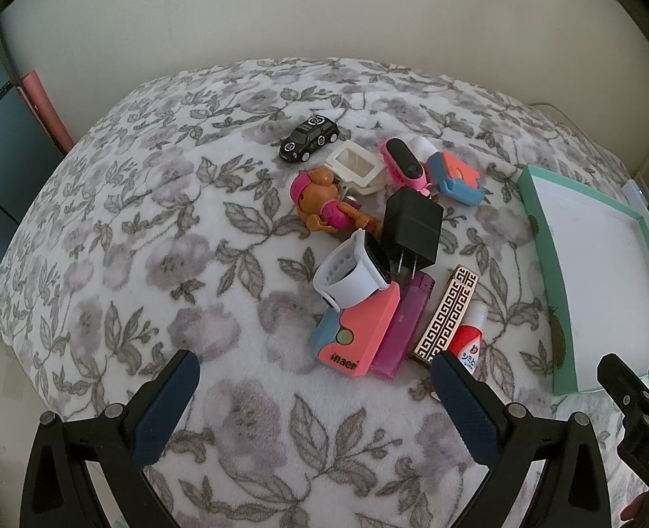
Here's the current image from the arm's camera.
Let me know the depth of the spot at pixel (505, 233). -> 8.6 inches
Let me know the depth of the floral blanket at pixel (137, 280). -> 8.6 inches
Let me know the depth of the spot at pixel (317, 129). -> 10.3 inches
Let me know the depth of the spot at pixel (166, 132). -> 13.4 inches
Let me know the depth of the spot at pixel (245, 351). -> 7.3 inches
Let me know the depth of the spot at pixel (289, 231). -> 9.1 inches
